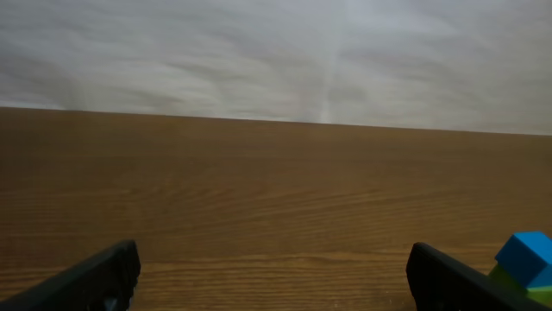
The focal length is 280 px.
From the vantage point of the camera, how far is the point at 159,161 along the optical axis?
0.454m

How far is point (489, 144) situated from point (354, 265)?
0.621 m

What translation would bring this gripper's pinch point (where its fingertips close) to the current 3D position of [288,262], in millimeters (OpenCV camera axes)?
(21, 83, 218)

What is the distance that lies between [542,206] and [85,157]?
0.771 metres

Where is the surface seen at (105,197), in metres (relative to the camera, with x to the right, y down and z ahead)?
(-0.215, 0.054, 0.365)

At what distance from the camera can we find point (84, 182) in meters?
0.383

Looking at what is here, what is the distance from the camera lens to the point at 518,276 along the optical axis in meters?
0.215

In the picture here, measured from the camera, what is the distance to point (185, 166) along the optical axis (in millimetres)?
451

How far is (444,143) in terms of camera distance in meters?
0.673

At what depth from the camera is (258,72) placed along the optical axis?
1.957 ft

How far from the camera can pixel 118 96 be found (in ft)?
1.874

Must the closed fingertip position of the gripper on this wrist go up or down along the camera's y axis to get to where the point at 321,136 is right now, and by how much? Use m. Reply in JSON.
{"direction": "up", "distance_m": 0.078}

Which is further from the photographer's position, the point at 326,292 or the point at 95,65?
the point at 95,65

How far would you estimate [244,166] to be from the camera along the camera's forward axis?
47.4 centimetres

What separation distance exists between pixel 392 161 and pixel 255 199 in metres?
0.312

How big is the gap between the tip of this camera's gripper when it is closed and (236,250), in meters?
0.237

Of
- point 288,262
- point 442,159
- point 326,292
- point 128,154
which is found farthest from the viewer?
point 442,159

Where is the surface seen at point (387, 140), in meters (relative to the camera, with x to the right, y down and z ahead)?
(0.272, -0.036, 0.644)

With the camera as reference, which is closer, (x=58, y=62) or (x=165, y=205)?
(x=165, y=205)

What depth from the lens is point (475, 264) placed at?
34.5 cm

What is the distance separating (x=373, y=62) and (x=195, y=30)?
0.385m

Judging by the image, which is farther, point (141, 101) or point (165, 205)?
point (141, 101)

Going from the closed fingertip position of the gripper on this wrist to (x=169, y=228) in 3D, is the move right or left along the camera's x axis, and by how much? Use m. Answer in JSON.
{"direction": "left", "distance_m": 0.120}

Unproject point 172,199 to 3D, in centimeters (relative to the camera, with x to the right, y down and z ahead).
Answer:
(-13.1, 5.9, 37.7)

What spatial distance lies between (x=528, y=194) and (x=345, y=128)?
1.194ft

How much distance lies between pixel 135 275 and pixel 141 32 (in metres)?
0.538

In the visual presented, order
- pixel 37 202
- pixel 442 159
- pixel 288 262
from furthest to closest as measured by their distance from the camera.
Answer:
pixel 442 159
pixel 37 202
pixel 288 262
